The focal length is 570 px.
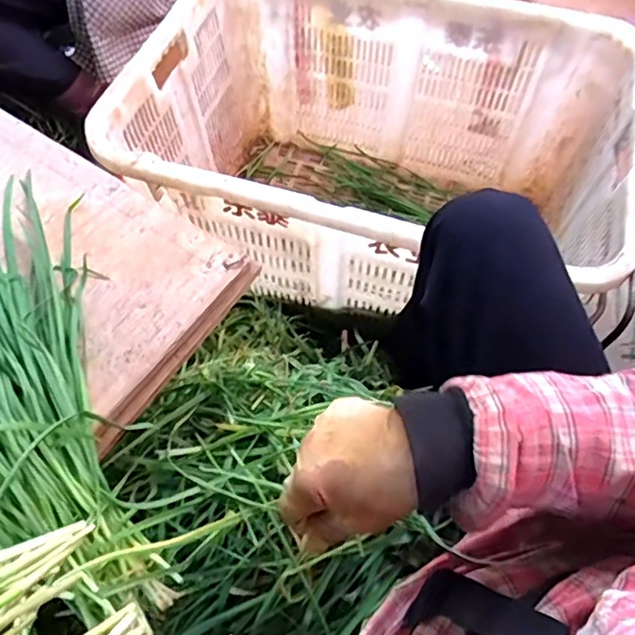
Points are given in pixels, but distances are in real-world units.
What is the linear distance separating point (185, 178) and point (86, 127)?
0.545 feet

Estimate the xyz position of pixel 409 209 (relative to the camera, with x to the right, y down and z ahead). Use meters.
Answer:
(0.165, -0.195, 1.016)

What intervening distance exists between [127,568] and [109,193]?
365mm

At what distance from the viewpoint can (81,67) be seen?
0.94 meters

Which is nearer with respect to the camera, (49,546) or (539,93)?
(49,546)

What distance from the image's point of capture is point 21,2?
832 millimetres

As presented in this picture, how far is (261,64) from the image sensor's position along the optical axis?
1.00 meters

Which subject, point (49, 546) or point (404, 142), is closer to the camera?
point (49, 546)

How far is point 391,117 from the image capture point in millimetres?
1014

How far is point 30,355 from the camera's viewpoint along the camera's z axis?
47.6 cm

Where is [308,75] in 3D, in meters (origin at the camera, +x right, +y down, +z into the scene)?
(-0.017, -0.434, 0.993)

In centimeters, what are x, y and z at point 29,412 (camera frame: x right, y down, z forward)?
(-22.5, 7.4, 44.5)

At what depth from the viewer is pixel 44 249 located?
53.8cm

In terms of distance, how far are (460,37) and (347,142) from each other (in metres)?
0.30

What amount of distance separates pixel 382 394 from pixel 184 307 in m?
0.22

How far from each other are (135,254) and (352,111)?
62.3 cm

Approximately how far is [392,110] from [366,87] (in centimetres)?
6.4

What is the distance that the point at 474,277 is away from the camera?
514 mm

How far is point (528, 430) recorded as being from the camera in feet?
1.07

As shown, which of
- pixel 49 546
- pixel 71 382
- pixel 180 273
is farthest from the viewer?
pixel 180 273

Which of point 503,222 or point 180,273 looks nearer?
point 503,222

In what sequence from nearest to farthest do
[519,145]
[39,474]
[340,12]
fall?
[39,474] < [340,12] < [519,145]

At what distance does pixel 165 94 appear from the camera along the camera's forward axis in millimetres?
809
